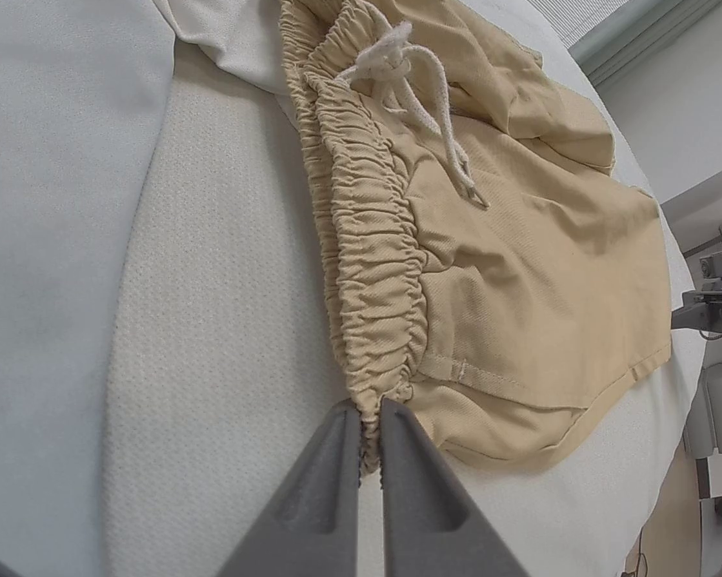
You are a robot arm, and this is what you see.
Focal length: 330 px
### What's the depth to the surface at [286, 323]?
A) 7.5 inches
B) 2.4 inches
C) 13.3 inches
D) 4.2 inches
D

### So how far is the surface at [195, 64] from the surface at [228, 358]?
A) 4.6 inches
B) 9.7 inches
A

### please estimate depth for the surface at [82, 310]
A) 0.3 inches
B) 2.8 inches
C) 1.3 inches
D) 0.6 inches
B

### Of the surface at [555, 306] and the surface at [401, 45], which one is farther from the camera?
A) the surface at [401, 45]
B) the surface at [555, 306]
B

